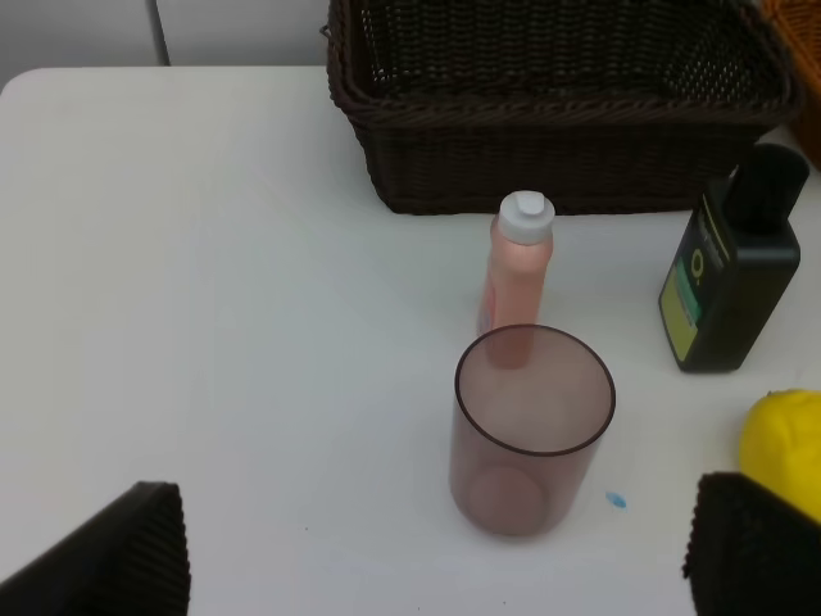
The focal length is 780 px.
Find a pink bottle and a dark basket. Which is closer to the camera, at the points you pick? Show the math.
Pink bottle: pixel (518, 276), depth ≈ 40.3 cm
Dark basket: pixel (553, 166), depth ≈ 52.4 cm
Comparison: 40.3 < 52.4
Answer: pink bottle
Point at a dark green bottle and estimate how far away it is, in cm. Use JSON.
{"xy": [730, 276], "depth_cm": 40.1}
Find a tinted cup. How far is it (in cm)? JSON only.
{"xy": [531, 431], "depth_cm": 37.6}
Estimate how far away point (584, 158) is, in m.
0.518
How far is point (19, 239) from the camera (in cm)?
53.5
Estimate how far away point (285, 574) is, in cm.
39.1
